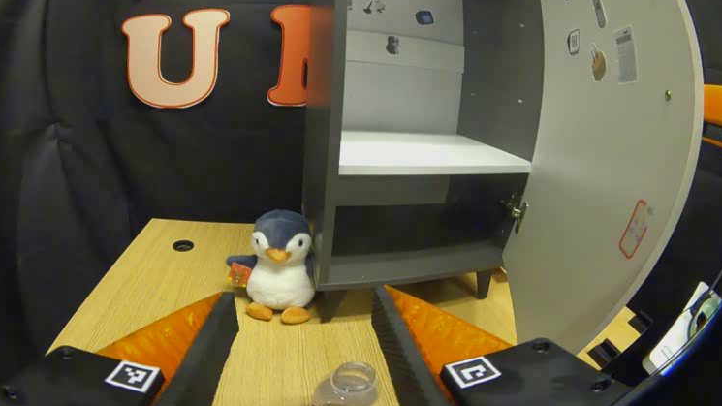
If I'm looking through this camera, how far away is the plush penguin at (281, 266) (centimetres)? 47.7
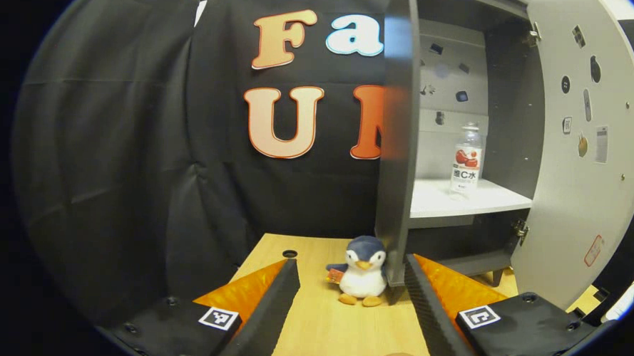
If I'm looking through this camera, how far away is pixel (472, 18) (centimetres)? 39.7
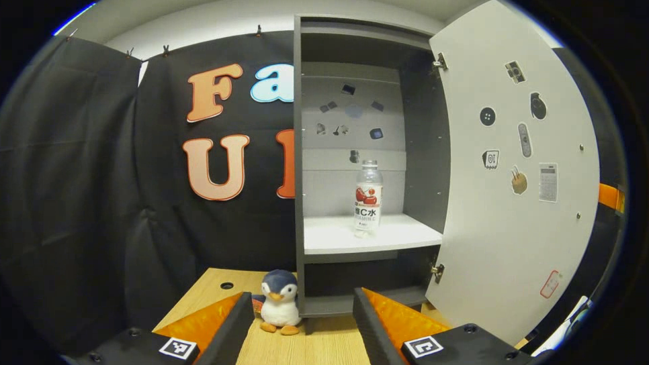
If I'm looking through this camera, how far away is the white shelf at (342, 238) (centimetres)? 46.7
